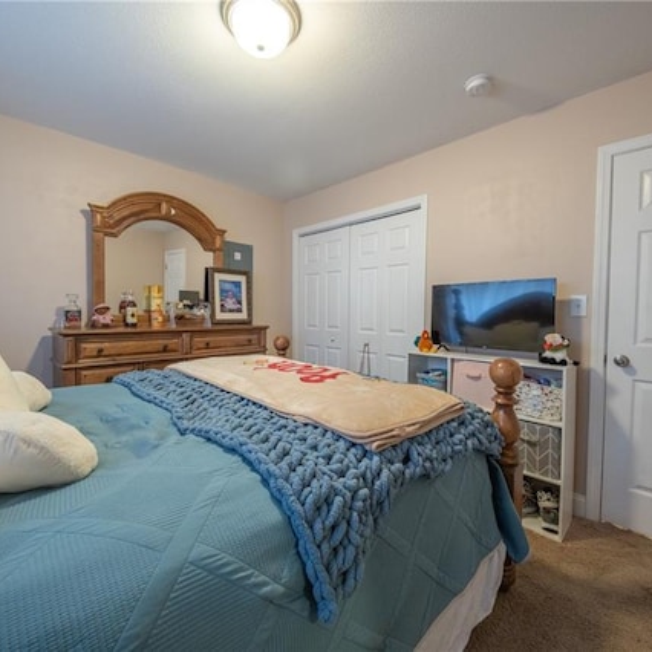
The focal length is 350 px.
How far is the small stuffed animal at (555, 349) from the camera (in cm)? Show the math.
Edge pixels: (555, 332), (555, 364)
True size ≈ 17.5 cm
Size in pixels = 364 − 332 = 32 px
Depth = focal length × true size ÷ size in pixels = 350 × 17.5 ÷ 32 = 191.4 cm
